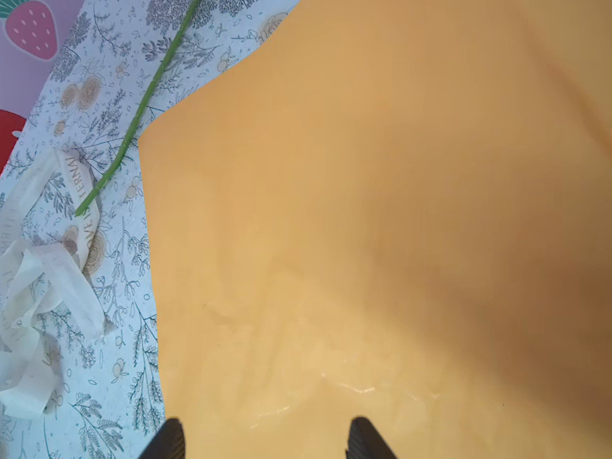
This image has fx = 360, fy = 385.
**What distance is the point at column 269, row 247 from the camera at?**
9.2 inches

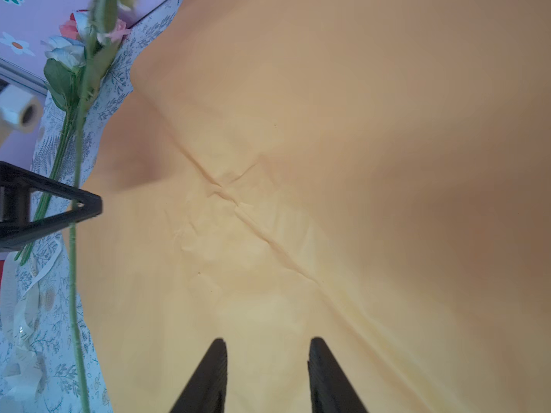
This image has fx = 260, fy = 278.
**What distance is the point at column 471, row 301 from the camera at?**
6.5 inches

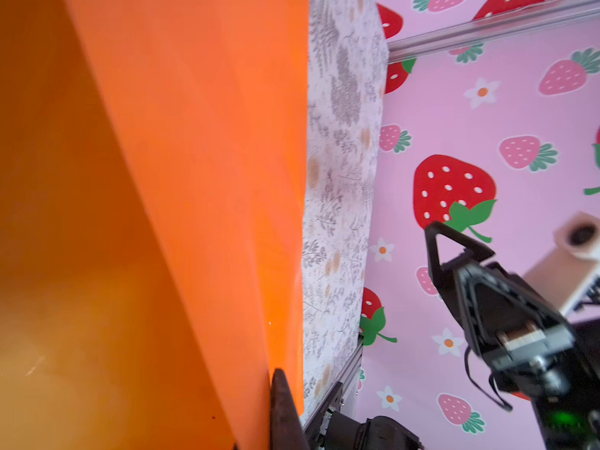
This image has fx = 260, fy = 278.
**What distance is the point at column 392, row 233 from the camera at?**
28.6 inches

